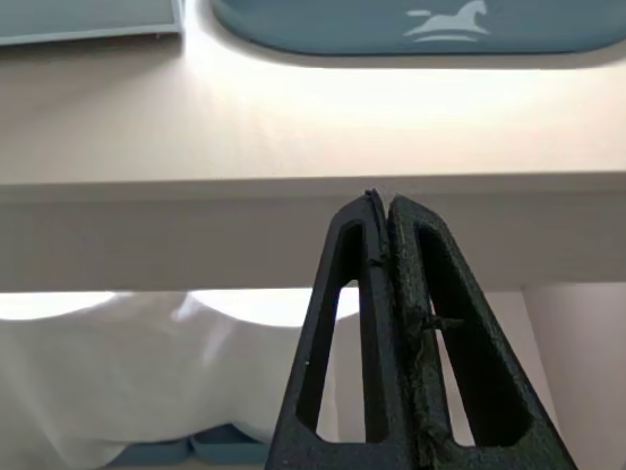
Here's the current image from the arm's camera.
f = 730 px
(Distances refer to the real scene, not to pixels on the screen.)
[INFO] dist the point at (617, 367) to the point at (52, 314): 52cm
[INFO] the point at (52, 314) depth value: 68cm
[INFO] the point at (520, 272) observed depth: 47cm
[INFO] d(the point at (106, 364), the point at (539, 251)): 44cm
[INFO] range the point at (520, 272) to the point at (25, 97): 34cm
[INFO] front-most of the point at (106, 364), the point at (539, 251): the point at (539, 251)
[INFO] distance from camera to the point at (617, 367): 67cm
